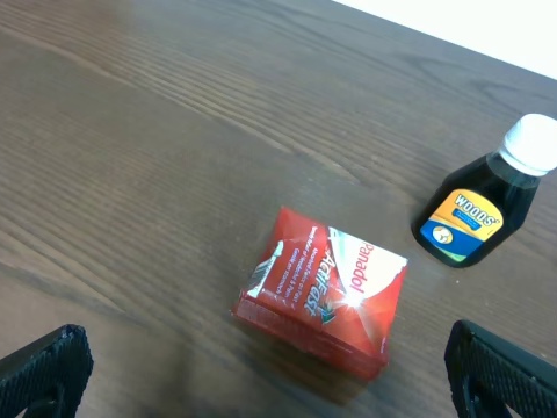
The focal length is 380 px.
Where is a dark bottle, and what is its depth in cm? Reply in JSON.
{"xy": [474, 214], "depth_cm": 23.4}
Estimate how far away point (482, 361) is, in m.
0.073
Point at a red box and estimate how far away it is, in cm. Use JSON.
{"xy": [319, 295], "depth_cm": 20.3}
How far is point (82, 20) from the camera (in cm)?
40.4
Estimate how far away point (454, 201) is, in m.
0.242
